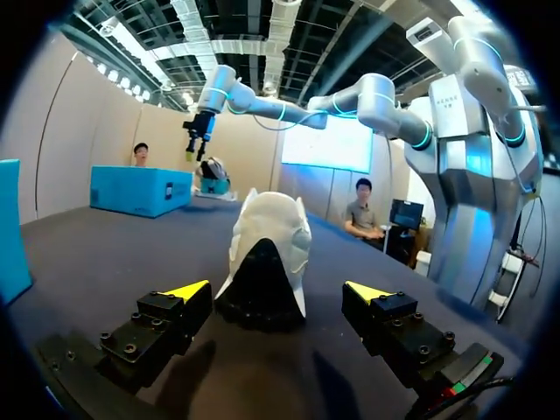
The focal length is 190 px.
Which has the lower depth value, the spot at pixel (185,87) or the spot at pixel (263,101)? spot at pixel (263,101)
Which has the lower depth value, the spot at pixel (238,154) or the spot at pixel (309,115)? spot at pixel (309,115)
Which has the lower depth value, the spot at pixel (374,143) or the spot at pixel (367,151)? spot at pixel (367,151)
